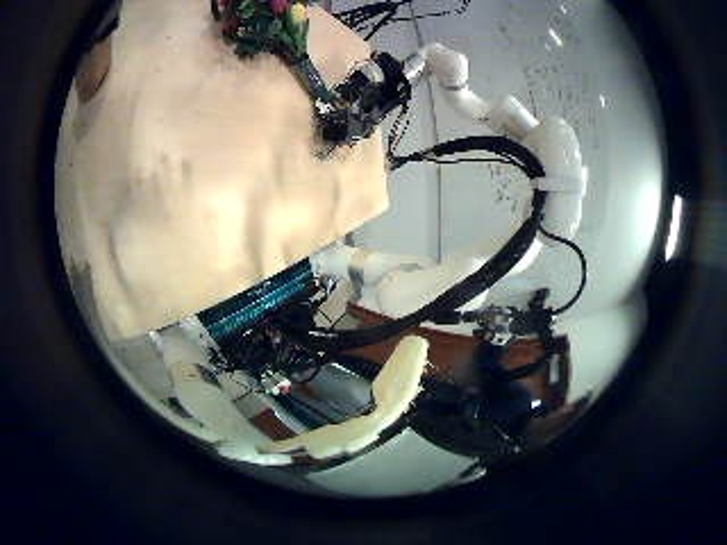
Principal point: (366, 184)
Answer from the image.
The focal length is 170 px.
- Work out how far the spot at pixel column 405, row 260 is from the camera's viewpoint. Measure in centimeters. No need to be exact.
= 35
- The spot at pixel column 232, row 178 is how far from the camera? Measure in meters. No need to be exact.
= 0.25
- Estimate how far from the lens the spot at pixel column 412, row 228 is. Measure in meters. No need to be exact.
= 1.22
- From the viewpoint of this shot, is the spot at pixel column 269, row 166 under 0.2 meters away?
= nope
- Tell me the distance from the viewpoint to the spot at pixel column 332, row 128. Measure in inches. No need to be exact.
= 14
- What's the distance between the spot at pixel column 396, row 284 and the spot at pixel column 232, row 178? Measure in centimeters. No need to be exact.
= 35
